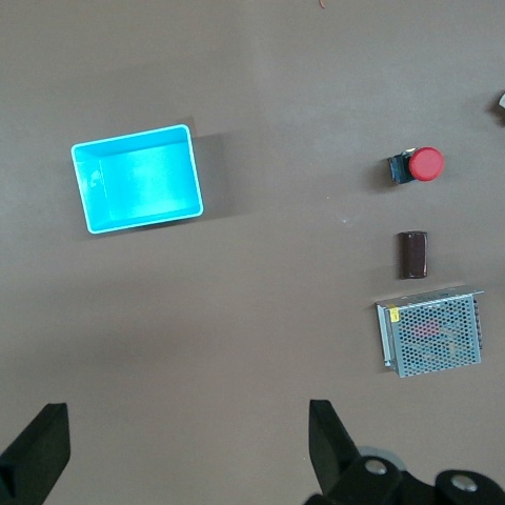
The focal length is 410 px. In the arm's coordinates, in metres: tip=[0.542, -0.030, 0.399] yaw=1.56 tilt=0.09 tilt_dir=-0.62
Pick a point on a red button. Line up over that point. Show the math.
Red button: at (427, 162)
Where the gripper would land: (225, 253)
Offset right in the picture ≈ 0.236 m
Offset up in the picture ≈ 0.115 m
Picture right, in the arm's axes = (cos(yaw), sin(yaw)) = (cos(1.56), sin(1.56)) = (0.011, 1.000)
Picture up, in the arm's axes = (-sin(yaw), cos(yaw)) = (-1.000, 0.011)
Move = offset right × picture right + offset up × picture up = 0.236 × (0.011, 1.000) + 0.115 × (-1.000, 0.011) = (-0.112, 0.237) m
Target = tip + move = (0.542, -0.030) + (-0.112, 0.237) = (0.430, 0.207) m
Distance to move = √((-0.112)² + 0.237²) = 0.262 m
Already lined up (within 0.02 m)? 0.262 ≥ 0.02, so no
